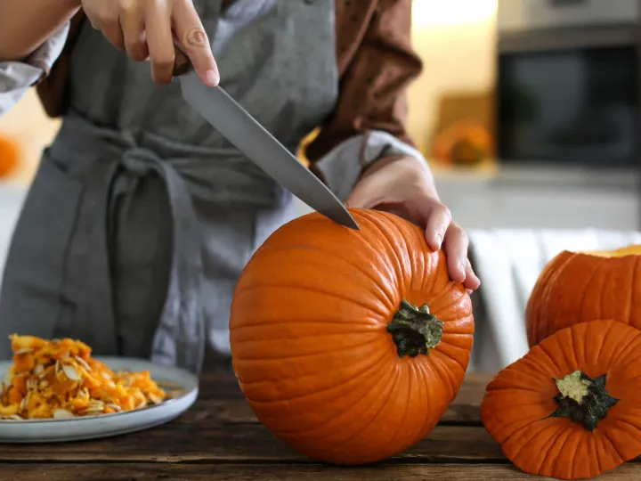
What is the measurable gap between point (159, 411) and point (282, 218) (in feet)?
1.70

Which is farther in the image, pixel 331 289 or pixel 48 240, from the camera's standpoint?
pixel 48 240

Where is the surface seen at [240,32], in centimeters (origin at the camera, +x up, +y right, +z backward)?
(27, -11, -112)

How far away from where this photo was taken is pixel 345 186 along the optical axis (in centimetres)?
112

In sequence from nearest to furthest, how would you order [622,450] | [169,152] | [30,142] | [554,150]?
[622,450]
[169,152]
[554,150]
[30,142]

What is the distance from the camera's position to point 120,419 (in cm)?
78

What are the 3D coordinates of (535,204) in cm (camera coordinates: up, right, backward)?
(13, 80, -314)

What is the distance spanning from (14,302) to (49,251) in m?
0.09

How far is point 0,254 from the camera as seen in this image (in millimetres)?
3342

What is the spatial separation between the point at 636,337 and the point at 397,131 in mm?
501

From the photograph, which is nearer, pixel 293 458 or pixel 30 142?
pixel 293 458

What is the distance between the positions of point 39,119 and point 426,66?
184cm

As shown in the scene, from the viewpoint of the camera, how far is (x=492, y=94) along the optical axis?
3.98m

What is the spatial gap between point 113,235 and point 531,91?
222 centimetres

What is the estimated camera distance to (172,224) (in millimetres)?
1170

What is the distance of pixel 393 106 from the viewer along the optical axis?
3.78 ft

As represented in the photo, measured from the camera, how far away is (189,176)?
1.17 meters

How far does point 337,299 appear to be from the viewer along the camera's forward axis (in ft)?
2.23

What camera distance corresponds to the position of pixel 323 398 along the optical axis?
26.8 inches

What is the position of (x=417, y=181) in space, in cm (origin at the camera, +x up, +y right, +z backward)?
(7, 11, -93)

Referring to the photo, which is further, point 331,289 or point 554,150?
point 554,150

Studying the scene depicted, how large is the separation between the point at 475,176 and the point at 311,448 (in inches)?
108

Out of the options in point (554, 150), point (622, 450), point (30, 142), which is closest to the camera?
point (622, 450)
